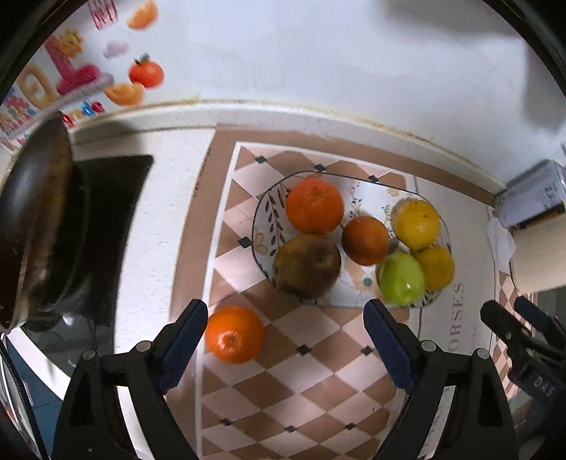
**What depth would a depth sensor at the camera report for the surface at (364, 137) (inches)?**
11.5 in

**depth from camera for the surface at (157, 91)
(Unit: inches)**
8.9 in

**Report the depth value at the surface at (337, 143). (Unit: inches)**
12.0 in

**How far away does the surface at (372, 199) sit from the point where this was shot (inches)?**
10.7 in

